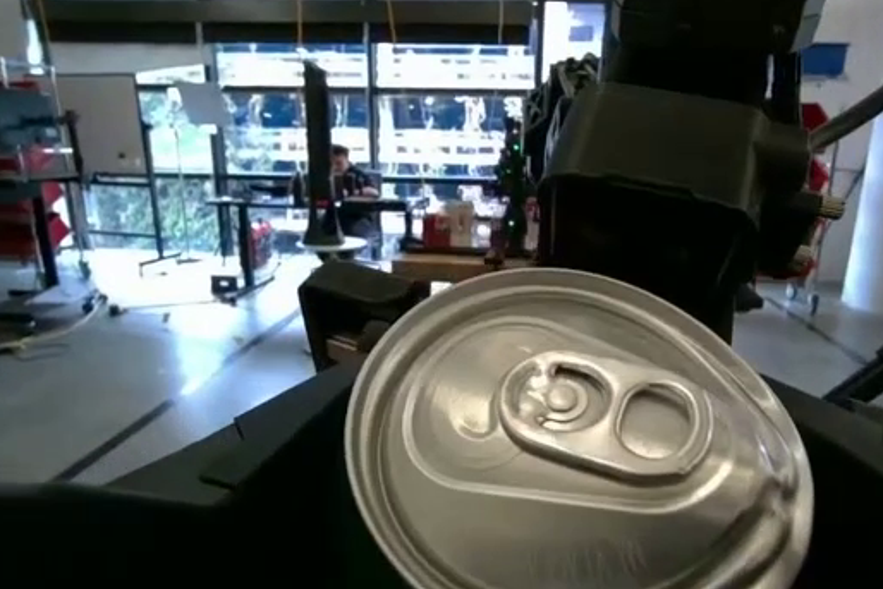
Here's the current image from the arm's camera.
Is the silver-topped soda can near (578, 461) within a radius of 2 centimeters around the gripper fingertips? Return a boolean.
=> false
